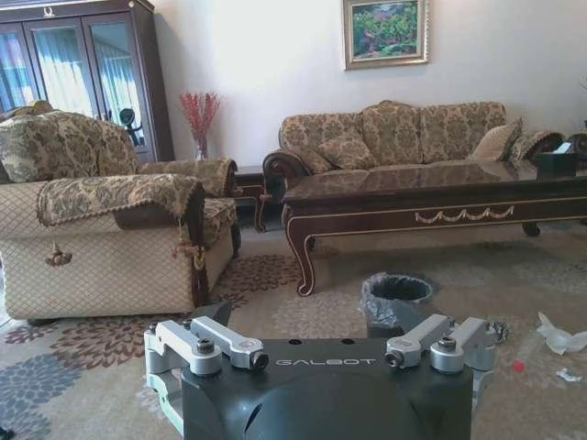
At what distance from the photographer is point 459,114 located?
3206 millimetres

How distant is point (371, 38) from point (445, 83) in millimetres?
829

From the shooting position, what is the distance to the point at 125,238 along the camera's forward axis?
1538 mm

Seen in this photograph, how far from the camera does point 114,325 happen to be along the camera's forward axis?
1628 millimetres

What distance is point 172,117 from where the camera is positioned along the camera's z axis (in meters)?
3.584

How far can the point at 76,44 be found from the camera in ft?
10.191

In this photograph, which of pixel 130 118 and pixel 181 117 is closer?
pixel 130 118

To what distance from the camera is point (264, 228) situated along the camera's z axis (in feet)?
10.073

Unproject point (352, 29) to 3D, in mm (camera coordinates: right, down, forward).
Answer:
(535, -1817, 3345)

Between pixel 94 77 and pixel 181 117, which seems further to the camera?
pixel 181 117

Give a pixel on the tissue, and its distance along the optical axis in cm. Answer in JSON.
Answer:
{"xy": [559, 335], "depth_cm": 124.1}

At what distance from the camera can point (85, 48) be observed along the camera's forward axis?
10.078 feet

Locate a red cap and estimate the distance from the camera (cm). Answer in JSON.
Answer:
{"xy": [517, 365], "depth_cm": 111.2}

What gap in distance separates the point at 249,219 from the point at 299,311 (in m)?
1.956

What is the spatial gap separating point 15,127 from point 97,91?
1.987m

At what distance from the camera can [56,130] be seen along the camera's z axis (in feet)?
5.342

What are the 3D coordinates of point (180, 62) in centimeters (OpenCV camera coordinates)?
(-110.6, -156.1, 345.9)

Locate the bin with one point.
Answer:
(394, 295)

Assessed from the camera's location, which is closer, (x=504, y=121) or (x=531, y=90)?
(x=504, y=121)

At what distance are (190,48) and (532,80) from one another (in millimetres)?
3259
